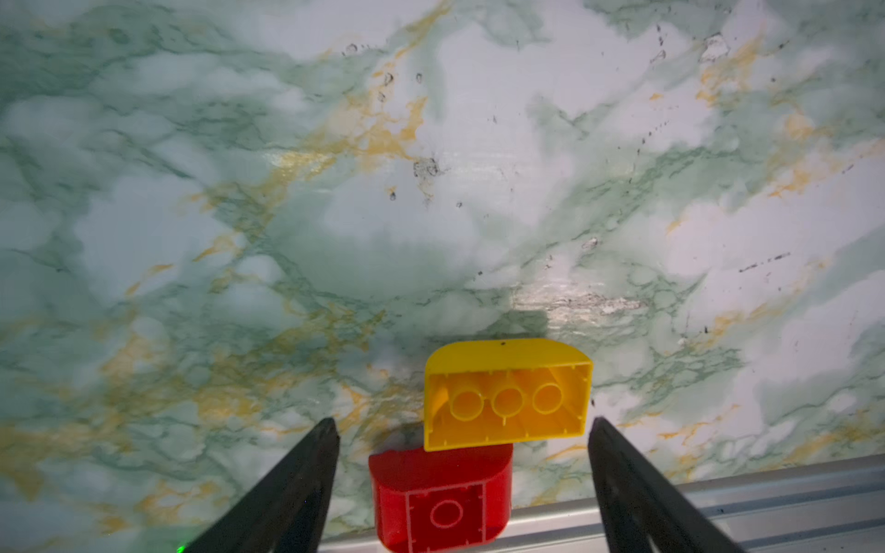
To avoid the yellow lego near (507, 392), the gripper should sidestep left.
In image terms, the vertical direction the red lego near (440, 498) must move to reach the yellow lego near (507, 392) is up.
